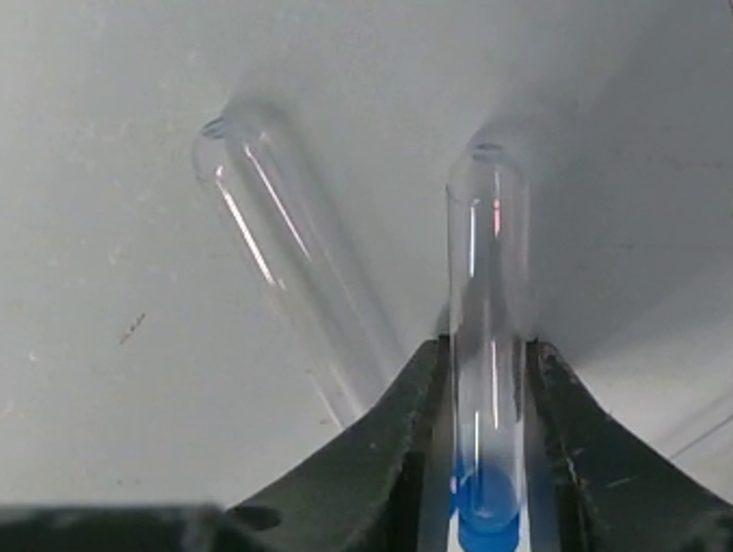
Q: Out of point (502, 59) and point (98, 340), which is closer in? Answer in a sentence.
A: In the depth comparison of point (502, 59) and point (98, 340), the closer one is point (502, 59).
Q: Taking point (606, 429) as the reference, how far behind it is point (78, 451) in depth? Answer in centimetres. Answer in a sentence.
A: From the camera, point (78, 451) is more distant than point (606, 429) by 9.8 cm.
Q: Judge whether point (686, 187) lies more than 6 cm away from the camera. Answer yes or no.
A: Yes.
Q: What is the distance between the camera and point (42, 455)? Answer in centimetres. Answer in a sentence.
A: The distance between the lens and point (42, 455) is 19.7 cm.
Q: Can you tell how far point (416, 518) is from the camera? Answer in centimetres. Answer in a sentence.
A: Point (416, 518) has a depth from the camera of 8.1 cm.
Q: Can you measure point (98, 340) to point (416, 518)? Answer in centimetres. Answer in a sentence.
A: Point (98, 340) and point (416, 518) sit about 10.7 cm from each other.
